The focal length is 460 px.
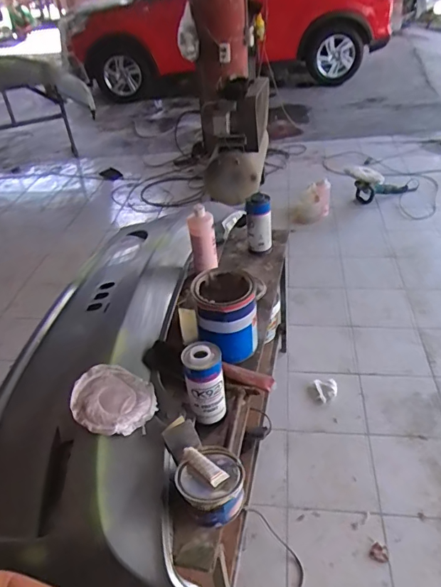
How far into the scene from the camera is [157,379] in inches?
43.56

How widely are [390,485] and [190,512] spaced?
910mm

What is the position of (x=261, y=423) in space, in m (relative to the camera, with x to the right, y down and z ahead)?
(0.138, 0.439, 1.552)

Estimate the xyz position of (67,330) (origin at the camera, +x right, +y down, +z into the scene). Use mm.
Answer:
(-434, 104, 1305)

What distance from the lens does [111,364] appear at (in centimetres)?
103.8

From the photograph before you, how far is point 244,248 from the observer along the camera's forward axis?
5.460 ft

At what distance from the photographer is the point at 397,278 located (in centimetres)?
231.3

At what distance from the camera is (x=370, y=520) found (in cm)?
144.4

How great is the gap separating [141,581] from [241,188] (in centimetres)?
229.5

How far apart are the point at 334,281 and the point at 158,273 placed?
1.333 metres

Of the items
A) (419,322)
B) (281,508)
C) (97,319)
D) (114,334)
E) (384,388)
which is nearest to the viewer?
(114,334)

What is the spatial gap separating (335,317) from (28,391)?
1.500 m

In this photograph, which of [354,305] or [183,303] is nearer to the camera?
[183,303]

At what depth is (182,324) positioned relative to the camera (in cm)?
133.0

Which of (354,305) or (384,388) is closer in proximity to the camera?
(384,388)

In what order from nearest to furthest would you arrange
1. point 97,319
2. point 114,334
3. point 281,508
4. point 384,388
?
point 114,334
point 97,319
point 281,508
point 384,388

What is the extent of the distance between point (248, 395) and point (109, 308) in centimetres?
47.2

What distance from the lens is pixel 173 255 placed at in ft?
4.788

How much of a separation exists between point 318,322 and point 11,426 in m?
1.485

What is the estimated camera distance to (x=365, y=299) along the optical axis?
2.262m

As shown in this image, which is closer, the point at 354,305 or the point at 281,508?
the point at 281,508

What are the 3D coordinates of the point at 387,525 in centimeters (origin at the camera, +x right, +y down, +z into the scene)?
(51.7, 72.0, 142.3)

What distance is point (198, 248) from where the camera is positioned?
56.95 inches
